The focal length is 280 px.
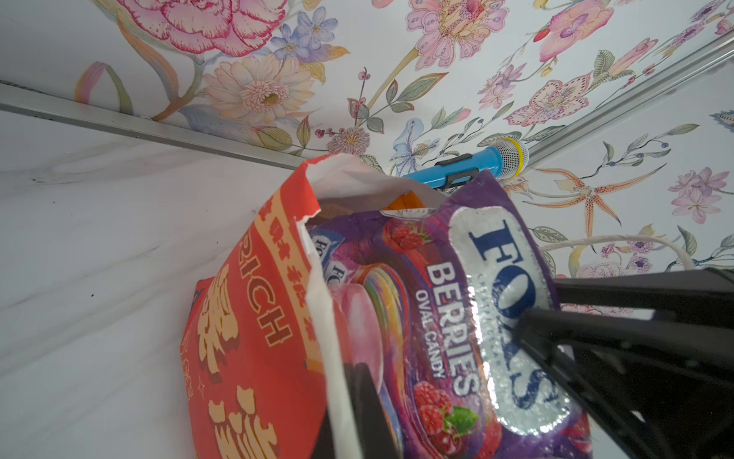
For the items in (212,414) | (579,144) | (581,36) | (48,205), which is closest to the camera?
(212,414)

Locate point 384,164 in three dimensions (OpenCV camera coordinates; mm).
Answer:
(38, -138, 637)

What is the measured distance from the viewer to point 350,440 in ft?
0.214

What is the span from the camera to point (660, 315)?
0.423 ft

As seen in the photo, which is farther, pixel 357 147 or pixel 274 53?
pixel 357 147

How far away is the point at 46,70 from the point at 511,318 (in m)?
0.451

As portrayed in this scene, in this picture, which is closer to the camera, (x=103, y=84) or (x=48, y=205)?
(x=48, y=205)

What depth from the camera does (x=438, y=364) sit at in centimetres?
12.0

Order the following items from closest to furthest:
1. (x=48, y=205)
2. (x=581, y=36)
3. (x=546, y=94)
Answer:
(x=48, y=205), (x=581, y=36), (x=546, y=94)

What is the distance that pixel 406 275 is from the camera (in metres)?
0.124

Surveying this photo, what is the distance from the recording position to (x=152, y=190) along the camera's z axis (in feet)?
0.987

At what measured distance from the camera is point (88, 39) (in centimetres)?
25.5

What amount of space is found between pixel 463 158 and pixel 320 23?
0.753 ft

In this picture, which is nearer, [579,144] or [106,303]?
[106,303]

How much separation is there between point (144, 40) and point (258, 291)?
0.314m

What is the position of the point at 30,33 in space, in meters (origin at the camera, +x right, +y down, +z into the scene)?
(-0.308, -0.167, 0.237)

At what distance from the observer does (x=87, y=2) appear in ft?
0.762

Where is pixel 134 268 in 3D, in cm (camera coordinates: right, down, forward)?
(-22.8, 3.6, 26.5)

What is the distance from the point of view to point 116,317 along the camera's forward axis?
0.244m

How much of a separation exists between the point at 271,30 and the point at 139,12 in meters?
0.123

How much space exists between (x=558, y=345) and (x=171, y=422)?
0.994ft

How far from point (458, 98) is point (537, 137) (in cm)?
31.2

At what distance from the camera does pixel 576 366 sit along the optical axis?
0.119 metres
